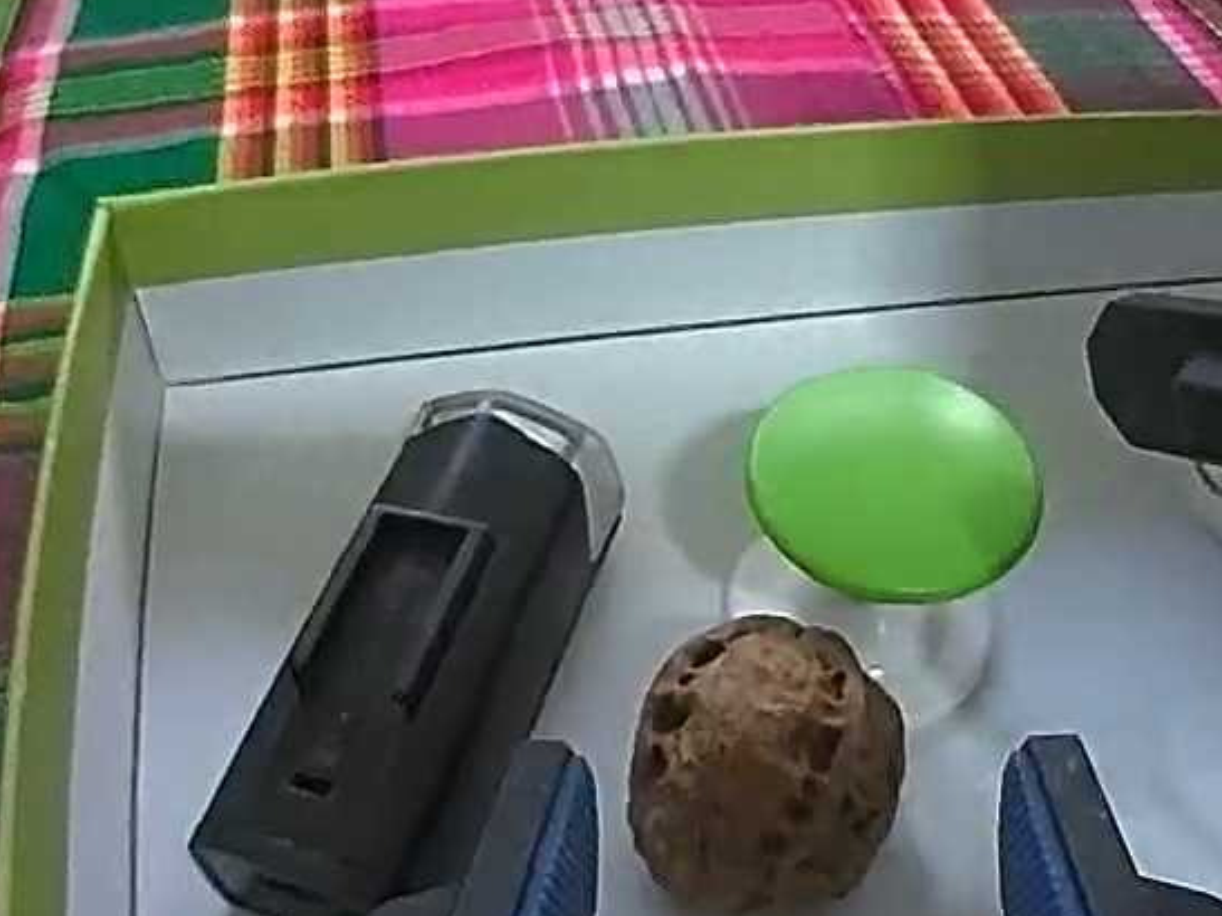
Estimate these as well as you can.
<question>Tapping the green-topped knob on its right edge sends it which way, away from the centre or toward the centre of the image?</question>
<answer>Toward the centre</answer>
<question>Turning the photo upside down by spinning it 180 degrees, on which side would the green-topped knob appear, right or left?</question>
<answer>Left</answer>
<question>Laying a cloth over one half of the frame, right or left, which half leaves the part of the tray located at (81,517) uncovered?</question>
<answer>Right</answer>
